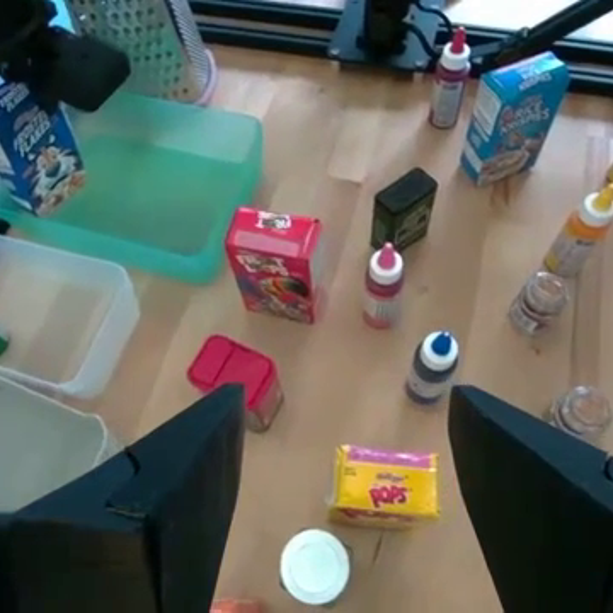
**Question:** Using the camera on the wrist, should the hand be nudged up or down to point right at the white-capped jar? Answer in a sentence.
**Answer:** It has to go down to point at the white-capped jar.

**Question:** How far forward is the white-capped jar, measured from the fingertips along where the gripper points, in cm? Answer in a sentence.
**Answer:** It's 18.2 cm.

